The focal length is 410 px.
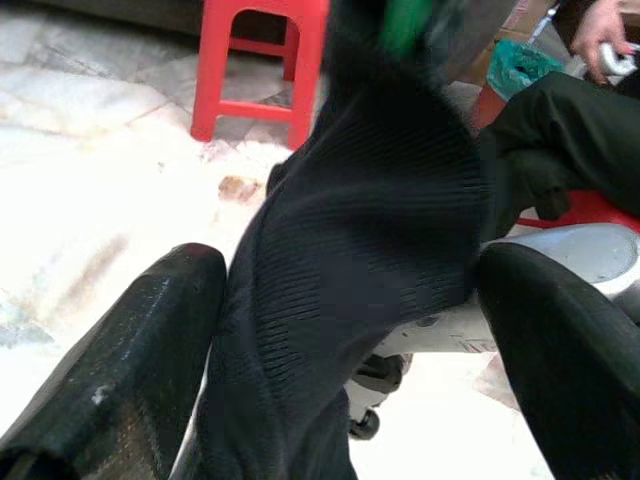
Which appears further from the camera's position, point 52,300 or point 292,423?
point 52,300

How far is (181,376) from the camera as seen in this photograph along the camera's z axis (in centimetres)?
7.0

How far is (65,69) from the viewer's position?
1134 mm

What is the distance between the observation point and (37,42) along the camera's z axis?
116.7 cm

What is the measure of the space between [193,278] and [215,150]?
43.83 inches

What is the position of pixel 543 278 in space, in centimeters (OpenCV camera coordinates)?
(4.1, 0.7, 7.7)

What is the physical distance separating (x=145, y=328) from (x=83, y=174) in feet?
3.524

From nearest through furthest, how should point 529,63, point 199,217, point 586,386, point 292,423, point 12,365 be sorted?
point 586,386, point 292,423, point 12,365, point 199,217, point 529,63

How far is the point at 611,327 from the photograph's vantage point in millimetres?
63

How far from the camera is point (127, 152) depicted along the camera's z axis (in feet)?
3.393

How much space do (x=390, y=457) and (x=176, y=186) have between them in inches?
31.26

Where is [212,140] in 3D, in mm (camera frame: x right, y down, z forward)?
(-315, -281, 1145)

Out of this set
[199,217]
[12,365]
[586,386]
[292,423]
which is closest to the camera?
[586,386]

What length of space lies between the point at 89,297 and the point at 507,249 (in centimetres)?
90.1

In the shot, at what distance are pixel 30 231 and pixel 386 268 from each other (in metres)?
1.004

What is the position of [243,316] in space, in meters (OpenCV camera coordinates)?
(-0.016, 0.015, 0.082)

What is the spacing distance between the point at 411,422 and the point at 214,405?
920mm

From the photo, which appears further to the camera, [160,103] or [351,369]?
[160,103]

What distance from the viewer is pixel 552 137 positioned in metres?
0.742

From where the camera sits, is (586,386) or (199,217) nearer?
(586,386)

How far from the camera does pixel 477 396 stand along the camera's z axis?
0.971 meters

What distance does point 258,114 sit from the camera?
1.110 metres

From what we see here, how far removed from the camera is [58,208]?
2.977ft
